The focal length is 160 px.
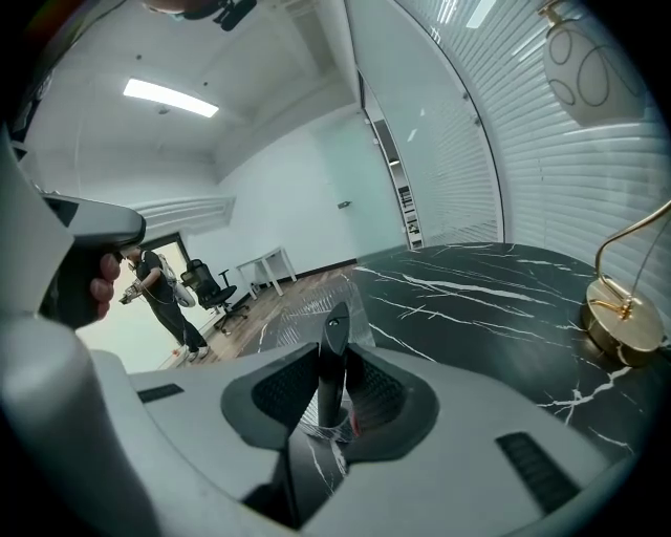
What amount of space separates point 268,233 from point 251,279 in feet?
4.148

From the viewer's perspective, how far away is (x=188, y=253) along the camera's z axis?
2.163 m

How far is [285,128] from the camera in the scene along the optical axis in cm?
203.9

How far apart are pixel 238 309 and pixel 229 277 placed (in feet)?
2.566

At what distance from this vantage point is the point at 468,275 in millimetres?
288

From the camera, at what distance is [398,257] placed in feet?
1.687

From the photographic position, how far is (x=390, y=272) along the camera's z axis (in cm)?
44.2

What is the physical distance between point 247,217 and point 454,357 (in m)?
3.423

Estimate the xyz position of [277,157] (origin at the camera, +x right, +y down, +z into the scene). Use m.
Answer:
(-0.984, -1.836, 2.260)

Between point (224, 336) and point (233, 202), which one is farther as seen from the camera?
point (233, 202)

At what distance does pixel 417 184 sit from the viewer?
1.114 m

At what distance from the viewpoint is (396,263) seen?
1.563 ft

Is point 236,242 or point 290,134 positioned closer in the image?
point 290,134

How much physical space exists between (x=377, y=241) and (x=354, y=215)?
55.7cm

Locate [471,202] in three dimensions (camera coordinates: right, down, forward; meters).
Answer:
(0.597, -0.285, 0.546)

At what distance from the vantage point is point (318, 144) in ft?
6.777

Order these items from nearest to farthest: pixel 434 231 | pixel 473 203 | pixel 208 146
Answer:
pixel 473 203 < pixel 434 231 < pixel 208 146
